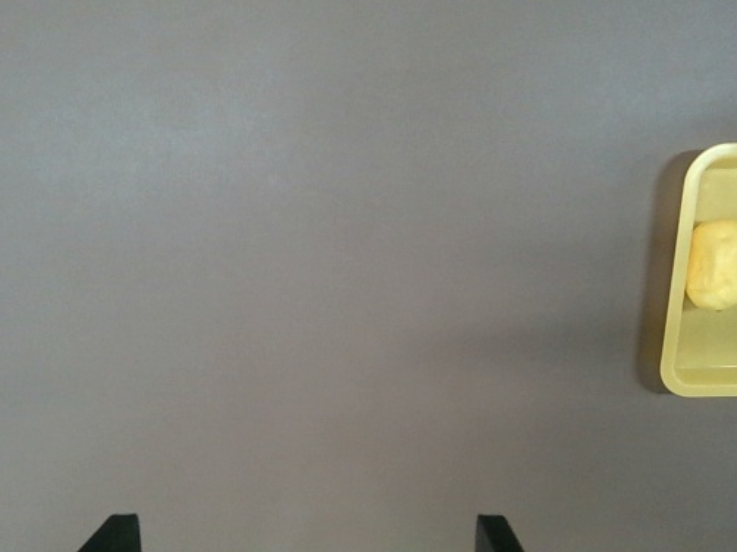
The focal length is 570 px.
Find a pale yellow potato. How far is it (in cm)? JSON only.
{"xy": [724, 247], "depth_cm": 56.4}
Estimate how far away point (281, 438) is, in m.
0.671
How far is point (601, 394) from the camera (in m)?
0.636
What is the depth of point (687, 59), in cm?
54.6
